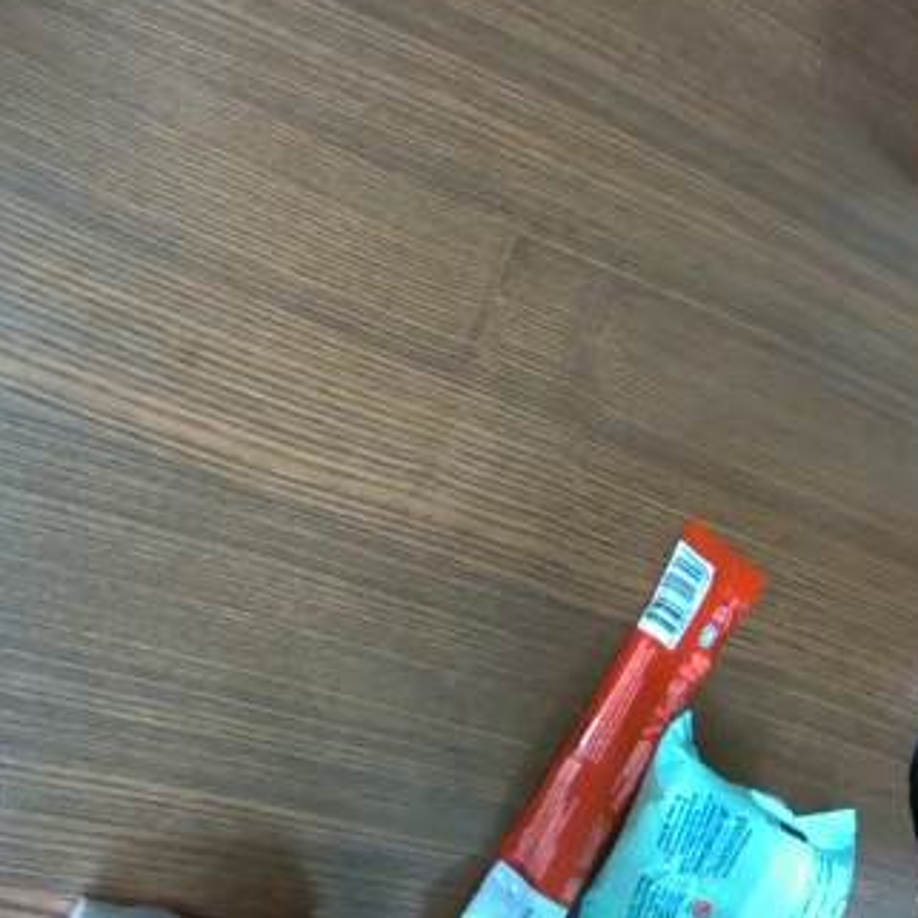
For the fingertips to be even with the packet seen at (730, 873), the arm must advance 0.116 m.
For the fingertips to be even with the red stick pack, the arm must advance 0.184 m.
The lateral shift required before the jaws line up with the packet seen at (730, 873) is 0.080 m to the right.
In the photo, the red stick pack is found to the right of the gripper.
